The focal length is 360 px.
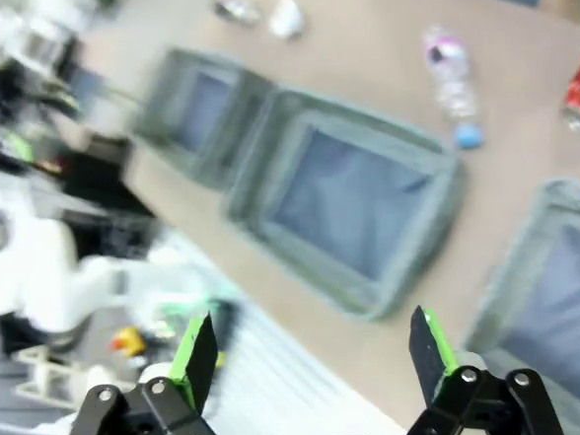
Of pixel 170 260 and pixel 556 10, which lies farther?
pixel 170 260

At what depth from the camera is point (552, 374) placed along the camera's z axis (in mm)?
290

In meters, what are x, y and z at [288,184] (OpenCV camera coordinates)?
(-0.002, -0.050, 0.560)

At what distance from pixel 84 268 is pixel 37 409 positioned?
3060mm

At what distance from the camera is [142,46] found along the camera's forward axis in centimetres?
310.7

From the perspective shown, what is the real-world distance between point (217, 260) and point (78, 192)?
1453 millimetres

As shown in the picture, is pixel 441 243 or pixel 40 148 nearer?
pixel 441 243

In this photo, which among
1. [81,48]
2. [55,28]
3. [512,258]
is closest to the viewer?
[512,258]

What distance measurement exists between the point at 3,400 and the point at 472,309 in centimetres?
367.1

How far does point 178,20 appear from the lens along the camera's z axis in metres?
2.777

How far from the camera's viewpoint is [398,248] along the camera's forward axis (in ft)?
1.435

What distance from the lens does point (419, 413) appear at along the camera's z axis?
0.380 metres

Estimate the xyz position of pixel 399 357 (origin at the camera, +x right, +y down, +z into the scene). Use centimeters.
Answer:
(13.7, 17.3, 41.2)

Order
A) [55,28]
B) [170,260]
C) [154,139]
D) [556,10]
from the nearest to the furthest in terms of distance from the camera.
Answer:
[556,10] → [154,139] → [170,260] → [55,28]

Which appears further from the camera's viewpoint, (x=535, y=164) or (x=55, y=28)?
(x=55, y=28)

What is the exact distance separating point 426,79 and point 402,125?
0.129 meters

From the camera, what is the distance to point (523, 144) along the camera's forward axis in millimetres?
366

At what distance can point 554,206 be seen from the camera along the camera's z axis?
12.36 inches

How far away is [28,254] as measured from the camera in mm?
594

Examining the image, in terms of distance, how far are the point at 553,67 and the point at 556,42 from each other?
4.3 centimetres

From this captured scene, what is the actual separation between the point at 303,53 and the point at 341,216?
0.311m

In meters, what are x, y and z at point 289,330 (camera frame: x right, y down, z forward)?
(0.000, 0.168, 0.519)

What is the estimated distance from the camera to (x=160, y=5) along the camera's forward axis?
10.352 feet
